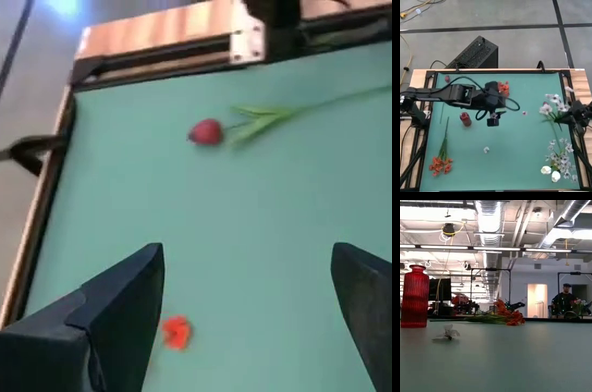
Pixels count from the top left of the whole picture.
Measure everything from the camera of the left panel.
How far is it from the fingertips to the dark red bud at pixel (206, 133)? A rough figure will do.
The fingertips are 40 cm from the dark red bud at pixel (206, 133).
